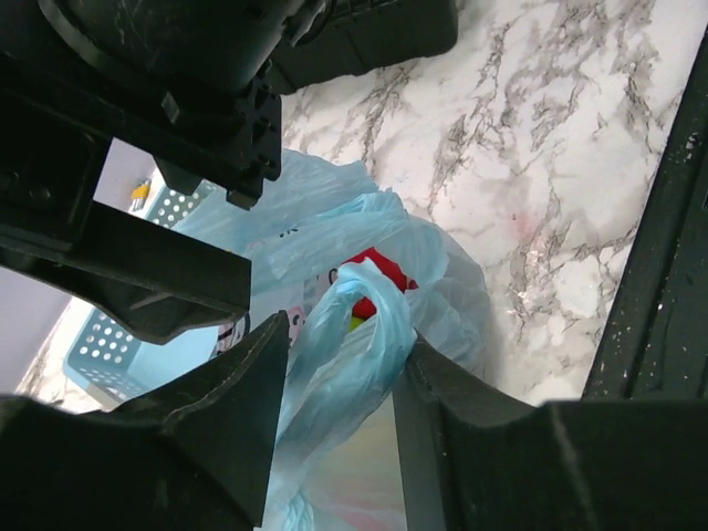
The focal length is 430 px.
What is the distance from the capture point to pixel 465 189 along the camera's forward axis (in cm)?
47.2

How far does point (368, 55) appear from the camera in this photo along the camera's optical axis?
580mm

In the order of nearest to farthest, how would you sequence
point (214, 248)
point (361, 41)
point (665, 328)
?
1. point (214, 248)
2. point (665, 328)
3. point (361, 41)

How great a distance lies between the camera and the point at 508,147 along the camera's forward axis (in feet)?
1.54

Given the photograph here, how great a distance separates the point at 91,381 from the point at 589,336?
1.675ft

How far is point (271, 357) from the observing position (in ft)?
0.37

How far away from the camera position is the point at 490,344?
1.304 ft

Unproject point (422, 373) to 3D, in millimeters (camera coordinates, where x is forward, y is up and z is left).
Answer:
(93, -22, -14)

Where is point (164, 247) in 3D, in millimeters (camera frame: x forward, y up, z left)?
(127, 7, 57)

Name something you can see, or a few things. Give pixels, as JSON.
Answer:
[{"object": "bunched loop handle", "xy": [349, 354]}]

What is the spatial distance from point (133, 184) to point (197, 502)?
77.1 centimetres

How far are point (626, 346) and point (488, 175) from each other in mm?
217

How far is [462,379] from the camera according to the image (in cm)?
9.0

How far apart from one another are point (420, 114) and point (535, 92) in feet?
0.44

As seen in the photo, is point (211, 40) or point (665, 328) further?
point (665, 328)

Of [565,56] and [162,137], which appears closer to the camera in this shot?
[162,137]

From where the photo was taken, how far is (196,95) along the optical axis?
4.84 inches

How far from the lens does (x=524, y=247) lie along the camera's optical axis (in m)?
0.42
